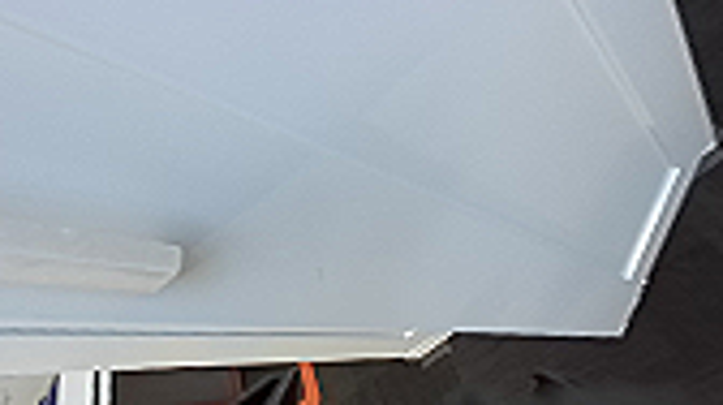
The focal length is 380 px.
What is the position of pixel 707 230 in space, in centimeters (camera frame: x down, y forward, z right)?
(4.4, 66.3, 63.5)

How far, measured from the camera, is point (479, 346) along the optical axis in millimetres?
916

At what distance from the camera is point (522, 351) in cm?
84.1

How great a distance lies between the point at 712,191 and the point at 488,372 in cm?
57.3

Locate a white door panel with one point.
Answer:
(372, 161)

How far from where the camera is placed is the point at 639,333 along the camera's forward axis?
0.701 meters

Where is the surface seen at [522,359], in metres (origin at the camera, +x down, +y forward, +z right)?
(0.344, 0.837, 0.384)

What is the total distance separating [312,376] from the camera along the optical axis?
1329mm

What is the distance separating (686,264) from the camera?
0.675 m

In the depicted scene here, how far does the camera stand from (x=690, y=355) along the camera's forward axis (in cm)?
64.4

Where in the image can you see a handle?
(92,260)

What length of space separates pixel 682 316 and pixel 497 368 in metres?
0.373

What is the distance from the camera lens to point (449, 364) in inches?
37.78

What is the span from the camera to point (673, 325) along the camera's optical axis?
0.668 m

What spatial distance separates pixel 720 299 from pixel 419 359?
0.650m

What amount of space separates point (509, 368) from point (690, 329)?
0.344 meters
